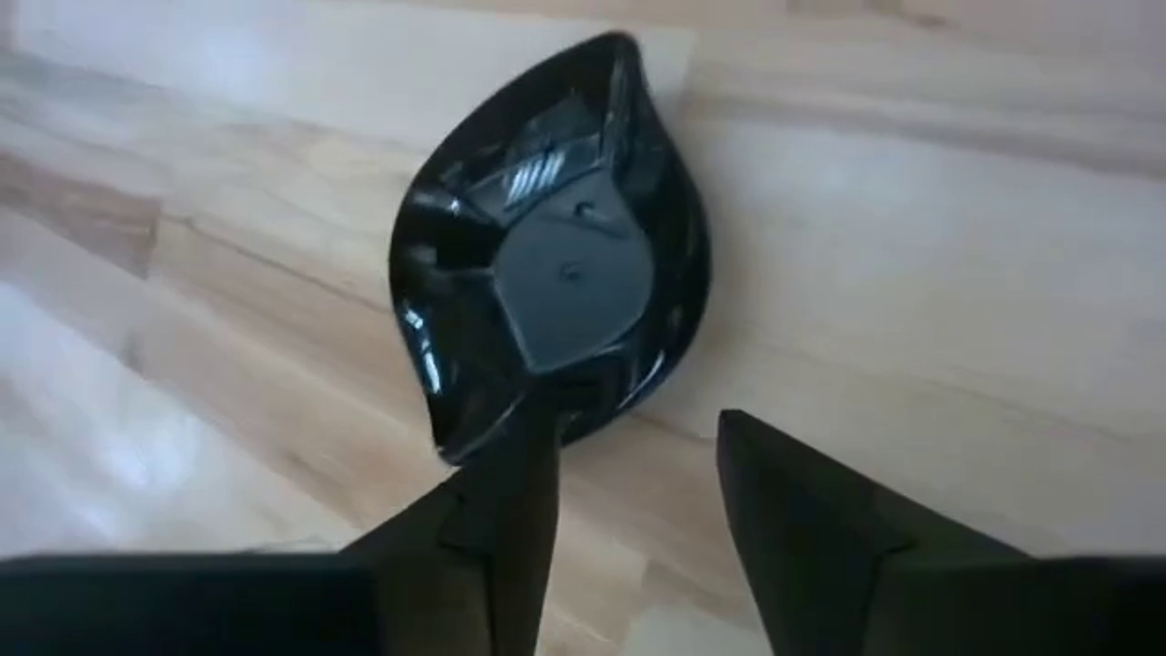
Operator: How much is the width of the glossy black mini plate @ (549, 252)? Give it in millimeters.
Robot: 88
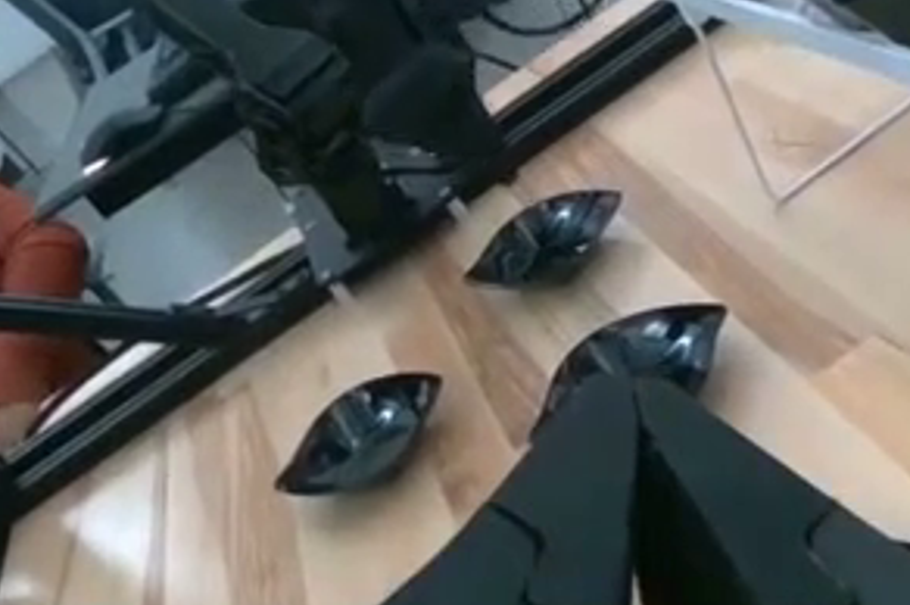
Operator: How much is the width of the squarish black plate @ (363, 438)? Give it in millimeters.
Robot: 83
